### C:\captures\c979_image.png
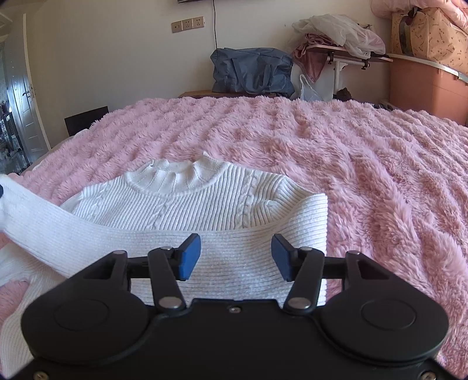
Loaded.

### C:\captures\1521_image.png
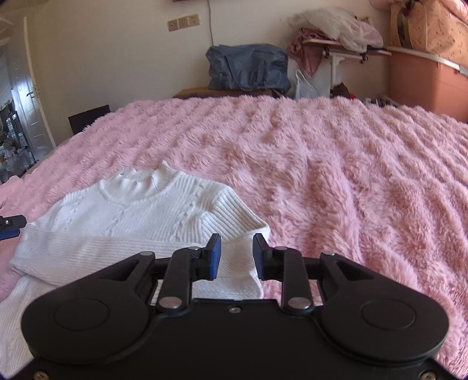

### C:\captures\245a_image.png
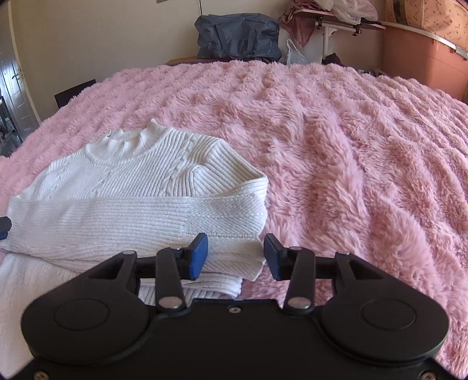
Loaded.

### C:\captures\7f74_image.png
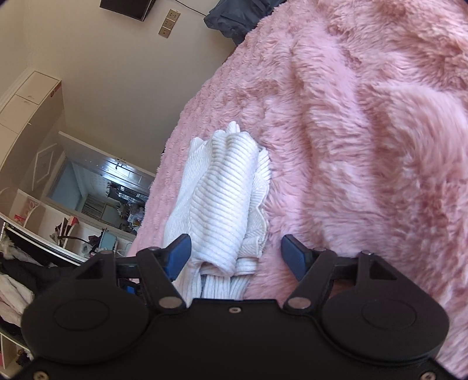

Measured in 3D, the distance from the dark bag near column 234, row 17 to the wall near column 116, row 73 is 51.0 inches.
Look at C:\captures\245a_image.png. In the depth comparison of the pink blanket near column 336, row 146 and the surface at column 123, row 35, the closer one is the pink blanket near column 336, row 146.
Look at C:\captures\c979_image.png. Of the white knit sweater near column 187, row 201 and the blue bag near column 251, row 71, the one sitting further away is the blue bag.
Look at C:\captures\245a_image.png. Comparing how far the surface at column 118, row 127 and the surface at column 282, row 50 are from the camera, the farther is the surface at column 282, row 50.
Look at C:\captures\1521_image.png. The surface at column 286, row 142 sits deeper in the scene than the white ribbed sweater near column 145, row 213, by 3.4 inches.
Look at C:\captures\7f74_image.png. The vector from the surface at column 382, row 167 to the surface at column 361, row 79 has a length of 2.9 inches.
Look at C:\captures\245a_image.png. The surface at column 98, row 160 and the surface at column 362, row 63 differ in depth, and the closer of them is the surface at column 98, row 160.
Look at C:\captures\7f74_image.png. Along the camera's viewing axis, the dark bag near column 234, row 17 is 38.1 inches out.
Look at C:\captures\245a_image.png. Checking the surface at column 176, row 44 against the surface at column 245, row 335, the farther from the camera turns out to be the surface at column 176, row 44.
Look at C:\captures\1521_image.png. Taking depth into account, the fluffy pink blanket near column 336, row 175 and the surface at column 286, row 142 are 4.9 inches apart.
